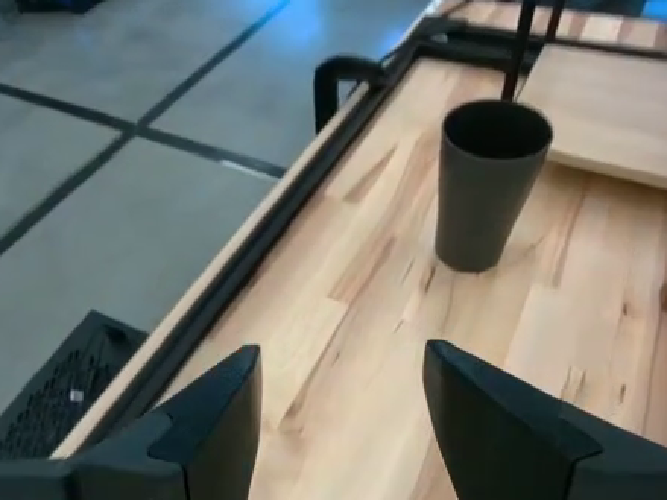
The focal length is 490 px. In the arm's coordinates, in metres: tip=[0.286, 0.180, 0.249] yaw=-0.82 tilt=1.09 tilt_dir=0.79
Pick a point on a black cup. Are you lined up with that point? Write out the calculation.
Black cup: pixel (497, 134)
Going straight down, the gripper lands: below the image
Offset right in the image ≈ 0.141 m
Offset up in the image ≈ 0.291 m
Image right, in the arm's axes = (cos(yaw), sin(yaw)) = (cos(-0.82), sin(-0.82)) = (0.682, -0.731)
Image up, in the arm's axes = (-sin(yaw), cos(yaw)) = (0.731, 0.682)
Move = offset right · image right + offset up · image up = 0.141 · (0.682, -0.731) + 0.291 · (0.731, 0.682) = (0.309, 0.095) m
Goal = tip + move = (0.286, 0.180) + (0.309, 0.095) = (0.595, 0.275) m
Distance to move = √(0.309² + 0.095²) = 0.323 m
Lined up (within 0.02 m)? 0.323 ≥ 0.02, so no
